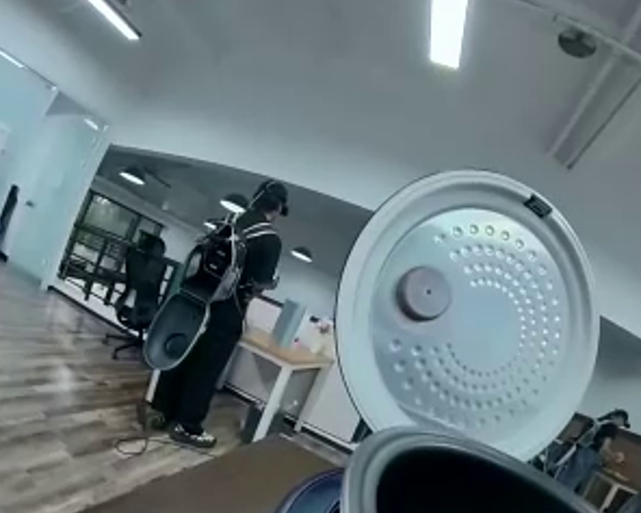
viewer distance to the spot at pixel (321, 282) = 441 cm
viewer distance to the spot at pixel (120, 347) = 279 cm
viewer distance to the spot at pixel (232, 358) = 296 cm
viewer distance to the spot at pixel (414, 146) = 308 cm
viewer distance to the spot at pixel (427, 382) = 24 cm
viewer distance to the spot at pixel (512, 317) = 26 cm
